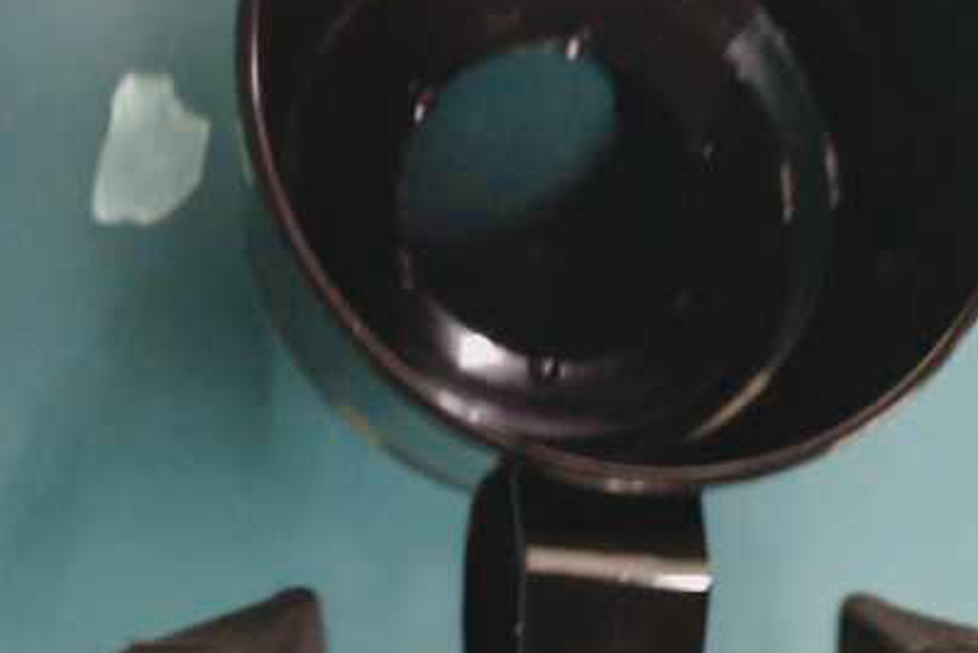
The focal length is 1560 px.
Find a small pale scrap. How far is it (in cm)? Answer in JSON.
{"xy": [157, 140], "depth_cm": 18.6}
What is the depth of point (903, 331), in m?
0.149
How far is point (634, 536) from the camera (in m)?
0.136
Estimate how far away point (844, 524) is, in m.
0.204
